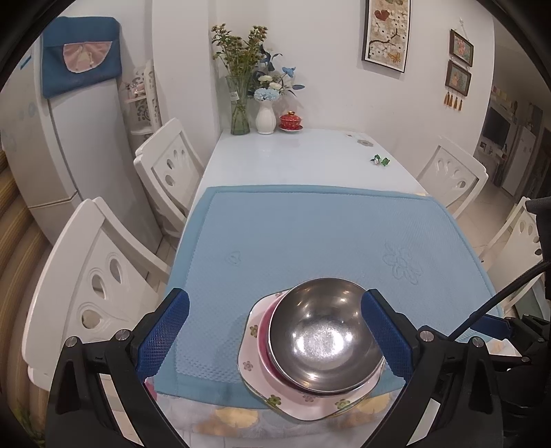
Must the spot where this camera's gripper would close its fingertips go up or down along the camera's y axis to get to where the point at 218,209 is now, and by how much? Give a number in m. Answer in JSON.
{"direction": "up", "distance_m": 0.085}

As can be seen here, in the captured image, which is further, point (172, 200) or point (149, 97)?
point (149, 97)

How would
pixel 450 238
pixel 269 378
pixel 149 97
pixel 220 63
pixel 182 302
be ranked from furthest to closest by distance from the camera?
pixel 220 63
pixel 149 97
pixel 450 238
pixel 269 378
pixel 182 302

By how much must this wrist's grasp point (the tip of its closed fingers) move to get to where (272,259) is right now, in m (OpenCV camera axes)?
(0.000, 0.019, 0.256)

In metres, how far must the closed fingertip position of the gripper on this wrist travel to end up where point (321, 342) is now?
0.108

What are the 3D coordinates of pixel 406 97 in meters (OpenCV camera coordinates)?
(0.751, -0.750, 0.838)

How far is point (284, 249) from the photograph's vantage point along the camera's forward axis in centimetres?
40.3

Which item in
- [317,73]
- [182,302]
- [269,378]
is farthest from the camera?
[317,73]

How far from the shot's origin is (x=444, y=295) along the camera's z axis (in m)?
0.312

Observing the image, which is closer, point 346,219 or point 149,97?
point 346,219

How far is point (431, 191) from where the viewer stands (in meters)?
0.821

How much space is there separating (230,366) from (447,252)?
0.532 m

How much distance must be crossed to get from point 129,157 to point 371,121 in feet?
4.492

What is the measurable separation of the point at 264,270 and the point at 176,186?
0.409m

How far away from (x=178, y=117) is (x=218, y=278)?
0.738m

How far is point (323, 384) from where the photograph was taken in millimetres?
139

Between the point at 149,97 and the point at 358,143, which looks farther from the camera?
the point at 358,143

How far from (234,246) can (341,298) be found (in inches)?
10.18

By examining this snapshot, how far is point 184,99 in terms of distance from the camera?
0.681m

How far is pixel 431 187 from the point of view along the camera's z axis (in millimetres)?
825

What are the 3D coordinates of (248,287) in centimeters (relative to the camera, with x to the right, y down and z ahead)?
(-4.1, 9.6, 34.2)

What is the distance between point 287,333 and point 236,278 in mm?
197

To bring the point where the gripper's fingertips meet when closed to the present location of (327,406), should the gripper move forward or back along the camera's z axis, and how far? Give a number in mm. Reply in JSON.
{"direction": "forward", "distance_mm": 42}

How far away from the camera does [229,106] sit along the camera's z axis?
2.746 feet

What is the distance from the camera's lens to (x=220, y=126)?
0.881 meters

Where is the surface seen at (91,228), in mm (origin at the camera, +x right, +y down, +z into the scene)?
(-323, -3, 273)

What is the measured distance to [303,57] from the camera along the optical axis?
0.728m
